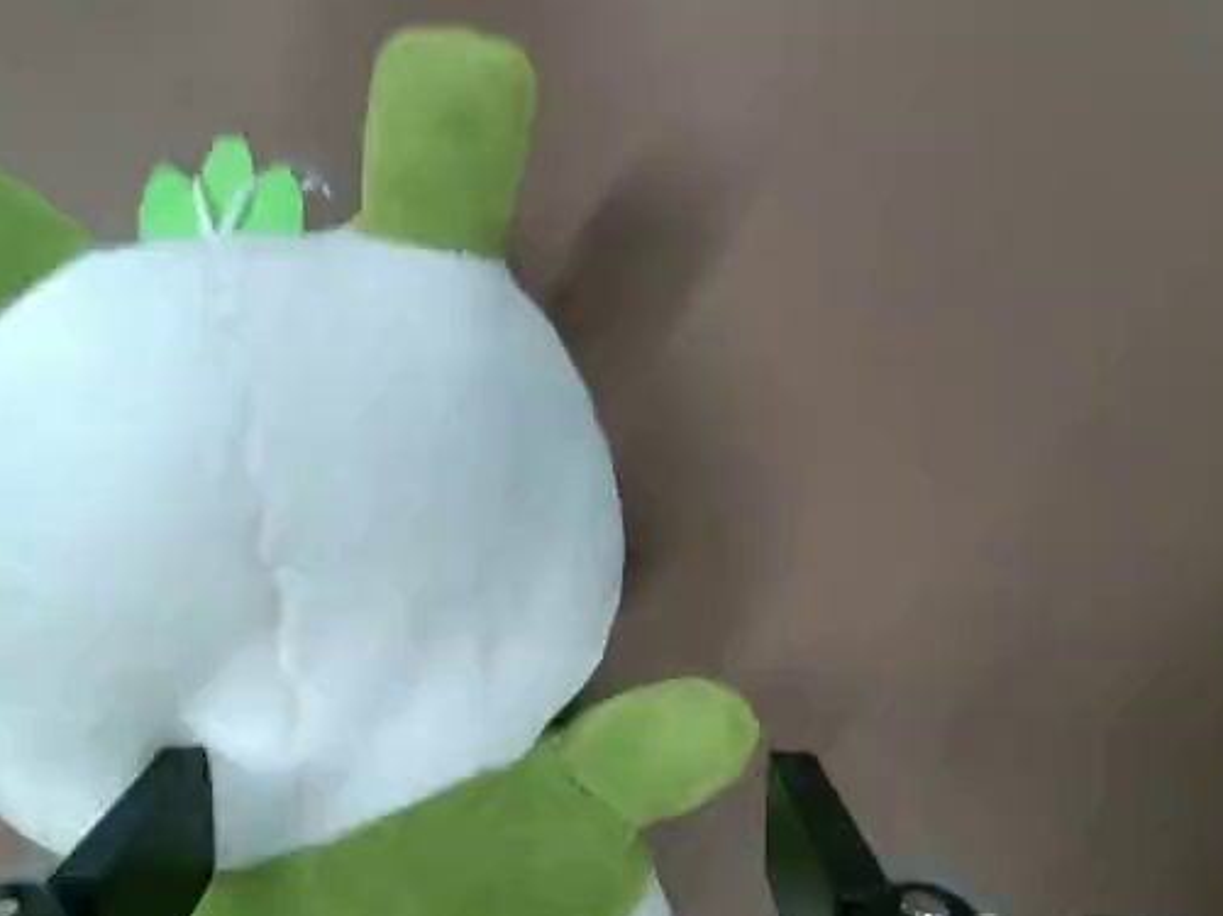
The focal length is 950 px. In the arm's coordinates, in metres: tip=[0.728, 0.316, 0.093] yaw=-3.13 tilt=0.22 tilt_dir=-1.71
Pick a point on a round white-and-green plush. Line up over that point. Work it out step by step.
Round white-and-green plush: pixel (277, 509)
Where the gripper would land: (497, 745)
Offset right in the image ≈ -0.035 m
Offset up in the image ≈ 0.040 m
Image right, in the arm's axes = (cos(yaw), sin(yaw)) = (cos(-3.13), sin(-3.13)) = (-1.000, -0.012)
Image up, in the arm's axes = (-sin(yaw), cos(yaw)) = (0.012, -1.000)
Move = offset right * image right + offset up * image up = -0.035 * (-1.000, -0.012) + 0.040 * (0.012, -1.000) = (0.035, -0.040) m
Goal = tip + move = (0.728, 0.316) + (0.035, -0.040) = (0.763, 0.276) m
Length of the move = sqrt(0.035^2 + (-0.040)^2) = 0.053 m
Already lined up (within 0.02 m)? 0.053 >= 0.02, so no
